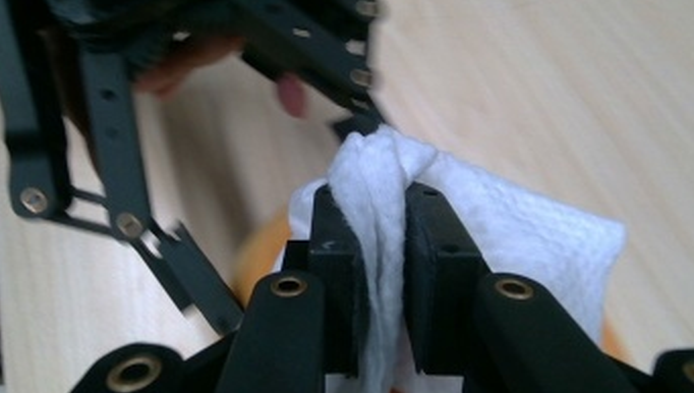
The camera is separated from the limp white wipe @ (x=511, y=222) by 10.7 cm.
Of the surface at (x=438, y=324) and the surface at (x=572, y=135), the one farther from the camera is the surface at (x=572, y=135).
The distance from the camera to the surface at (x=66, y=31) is 11.7 cm.
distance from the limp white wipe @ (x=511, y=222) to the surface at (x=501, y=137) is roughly 15.3 cm
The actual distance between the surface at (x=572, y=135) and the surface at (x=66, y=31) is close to 24.7 cm.
